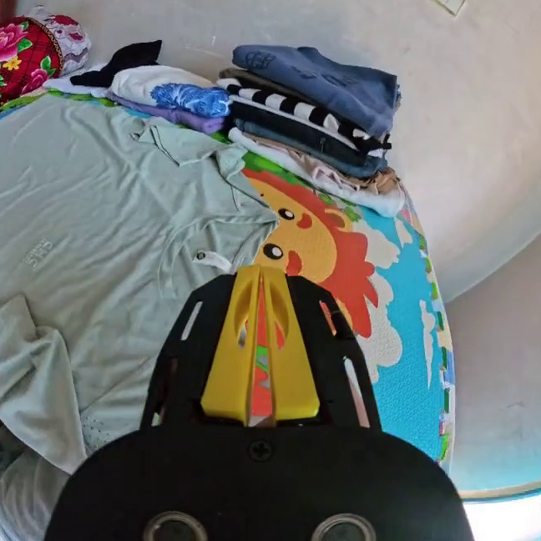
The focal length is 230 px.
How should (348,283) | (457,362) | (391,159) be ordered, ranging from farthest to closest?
(457,362) → (391,159) → (348,283)

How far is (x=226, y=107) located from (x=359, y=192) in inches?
15.39

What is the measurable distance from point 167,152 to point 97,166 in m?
0.15

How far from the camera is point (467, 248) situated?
3.332 feet

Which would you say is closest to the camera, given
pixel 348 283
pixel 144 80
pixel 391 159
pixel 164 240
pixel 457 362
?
pixel 164 240

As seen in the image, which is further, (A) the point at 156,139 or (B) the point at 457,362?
(B) the point at 457,362

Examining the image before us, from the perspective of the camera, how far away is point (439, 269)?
117.1 cm

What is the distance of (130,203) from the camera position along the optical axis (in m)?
0.32

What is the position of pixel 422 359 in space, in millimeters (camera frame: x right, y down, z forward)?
(262, 152, 339)

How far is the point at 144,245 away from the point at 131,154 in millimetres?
255

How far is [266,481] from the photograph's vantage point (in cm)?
3.8

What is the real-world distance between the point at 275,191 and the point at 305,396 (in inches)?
18.14

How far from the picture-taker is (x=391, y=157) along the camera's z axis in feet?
2.64

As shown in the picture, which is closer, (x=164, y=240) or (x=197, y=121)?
(x=164, y=240)

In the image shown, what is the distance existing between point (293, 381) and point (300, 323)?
0.077 feet

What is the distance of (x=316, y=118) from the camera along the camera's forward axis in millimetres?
436

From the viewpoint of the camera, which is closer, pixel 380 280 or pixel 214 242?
pixel 214 242

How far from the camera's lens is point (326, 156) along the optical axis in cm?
50.2

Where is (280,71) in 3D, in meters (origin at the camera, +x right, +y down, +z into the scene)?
(0.027, -0.436, 0.406)

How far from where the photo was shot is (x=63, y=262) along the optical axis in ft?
0.76

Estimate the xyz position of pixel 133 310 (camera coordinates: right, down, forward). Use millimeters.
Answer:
(-157, 47, 239)

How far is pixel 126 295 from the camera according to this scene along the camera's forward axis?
0.805 feet

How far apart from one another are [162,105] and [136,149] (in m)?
0.18
